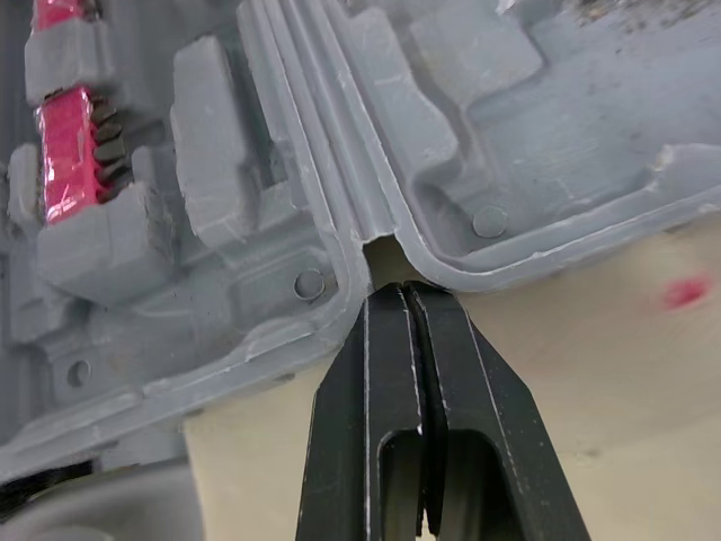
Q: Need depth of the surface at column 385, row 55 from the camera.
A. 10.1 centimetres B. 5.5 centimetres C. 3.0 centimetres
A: A. 10.1 centimetres
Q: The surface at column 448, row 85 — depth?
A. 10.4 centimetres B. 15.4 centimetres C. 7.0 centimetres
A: A. 10.4 centimetres
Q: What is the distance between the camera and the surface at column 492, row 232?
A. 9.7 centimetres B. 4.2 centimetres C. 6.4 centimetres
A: A. 9.7 centimetres
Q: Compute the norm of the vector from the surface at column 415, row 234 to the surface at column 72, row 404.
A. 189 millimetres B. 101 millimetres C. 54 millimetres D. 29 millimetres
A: B. 101 millimetres
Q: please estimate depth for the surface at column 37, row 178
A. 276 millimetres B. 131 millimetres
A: B. 131 millimetres
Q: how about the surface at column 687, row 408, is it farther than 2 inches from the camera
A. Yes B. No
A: A. Yes
